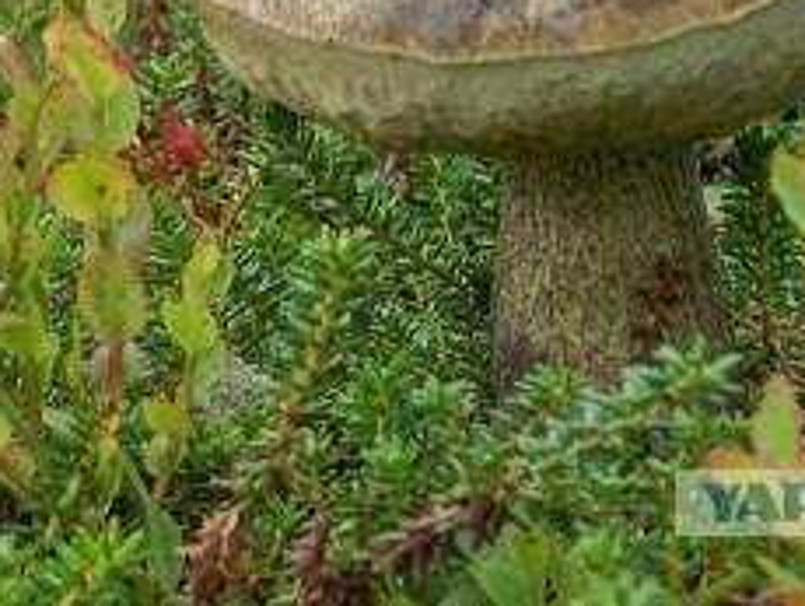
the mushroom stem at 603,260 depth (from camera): 55.2 cm
